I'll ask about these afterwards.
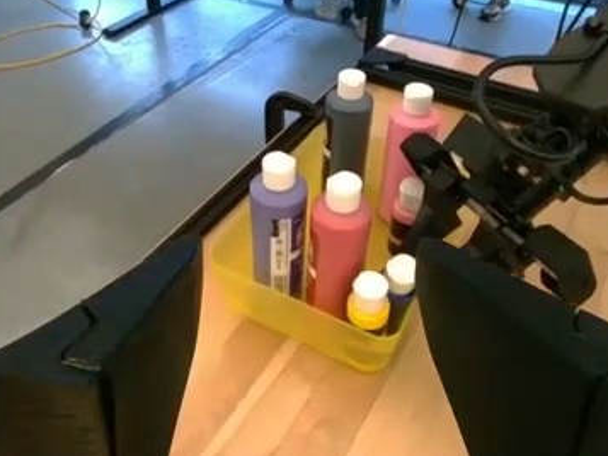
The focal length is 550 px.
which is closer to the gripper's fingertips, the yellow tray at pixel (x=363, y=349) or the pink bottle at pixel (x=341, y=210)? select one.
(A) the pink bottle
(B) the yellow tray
(A) the pink bottle
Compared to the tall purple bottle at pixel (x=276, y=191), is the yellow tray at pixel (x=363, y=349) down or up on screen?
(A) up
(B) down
(B) down
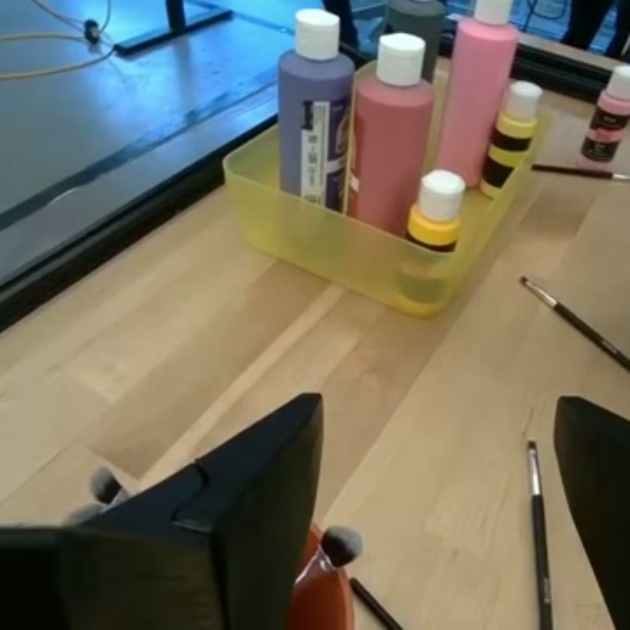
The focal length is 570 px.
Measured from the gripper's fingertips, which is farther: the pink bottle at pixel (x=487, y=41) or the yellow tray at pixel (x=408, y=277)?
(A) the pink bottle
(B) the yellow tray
(A) the pink bottle
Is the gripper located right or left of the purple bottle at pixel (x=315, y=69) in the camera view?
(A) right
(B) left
(A) right
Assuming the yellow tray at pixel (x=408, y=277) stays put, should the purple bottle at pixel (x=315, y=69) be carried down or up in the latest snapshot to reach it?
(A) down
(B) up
(A) down
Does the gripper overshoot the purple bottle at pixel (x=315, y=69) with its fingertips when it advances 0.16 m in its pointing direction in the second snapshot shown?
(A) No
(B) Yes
(A) No
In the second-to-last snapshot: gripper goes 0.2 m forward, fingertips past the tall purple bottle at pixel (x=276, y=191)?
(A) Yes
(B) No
(B) No
